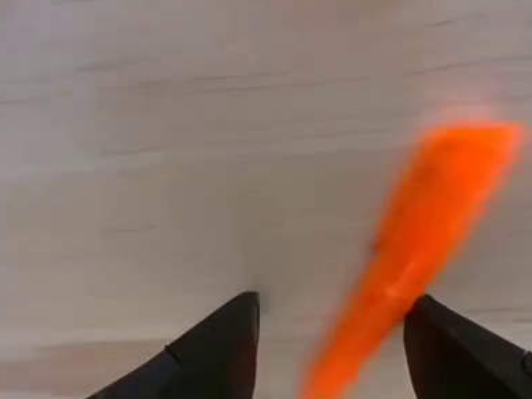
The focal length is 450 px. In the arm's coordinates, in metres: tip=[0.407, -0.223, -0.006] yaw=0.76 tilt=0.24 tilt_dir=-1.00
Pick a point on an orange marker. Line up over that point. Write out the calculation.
Orange marker: pixel (465, 152)
Where the gripper would land: (337, 317)
Gap right in the image ~ 0.017 m
Gap up in the image ~ 0.049 m
Image right, in the arm's axes = (cos(yaw), sin(yaw)) = (cos(0.76), sin(0.76)) = (0.725, 0.689)
Image up, in the arm's axes = (-sin(yaw), cos(yaw)) = (-0.689, 0.725)
Move = gap right * image right + gap up * image up = 0.017 * (0.725, 0.689) + 0.049 * (-0.689, 0.725) = (-0.021, 0.047) m
New position = tip + move = (0.407, -0.223) + (-0.021, 0.047) = (0.386, -0.176) m
Length of the move = sqrt((-0.021)**2 + 0.047**2) = 0.051 m
Already lined up (within 0.02 m)? 0.051 >= 0.02, so no
